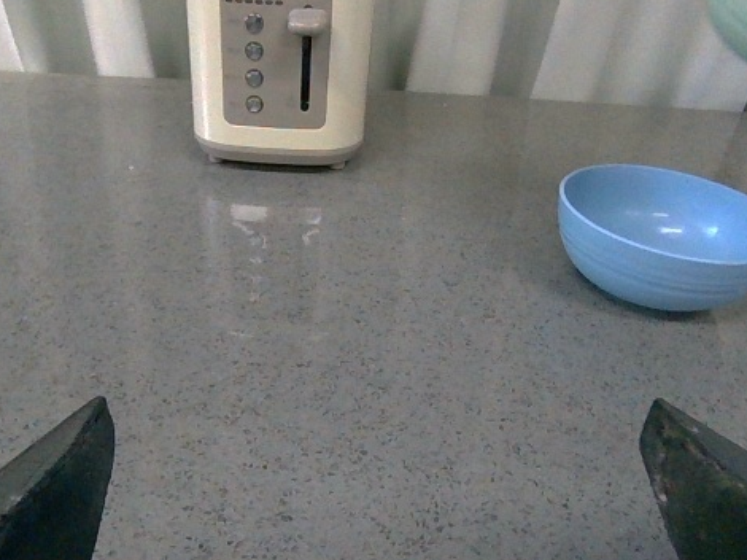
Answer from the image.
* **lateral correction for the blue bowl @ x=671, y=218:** Right
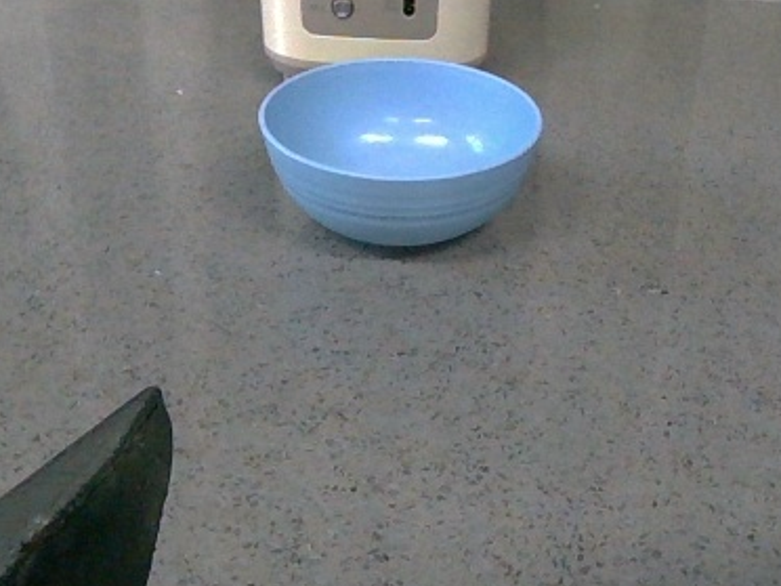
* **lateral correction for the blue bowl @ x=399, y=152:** Left
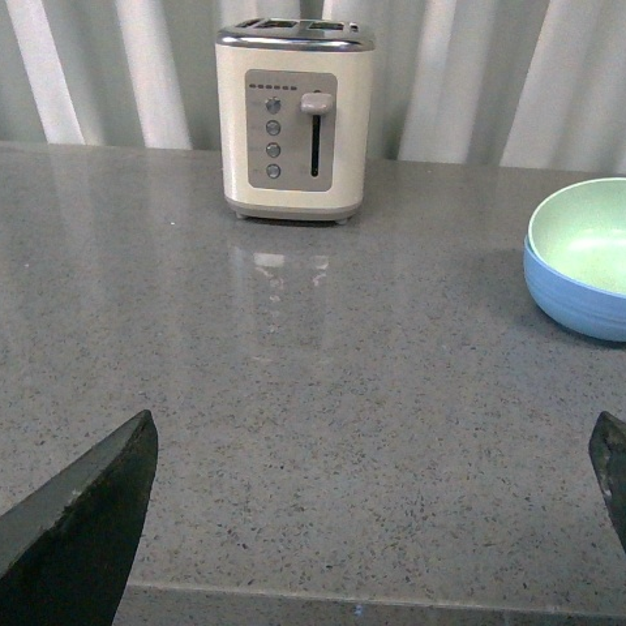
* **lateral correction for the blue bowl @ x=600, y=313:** Right
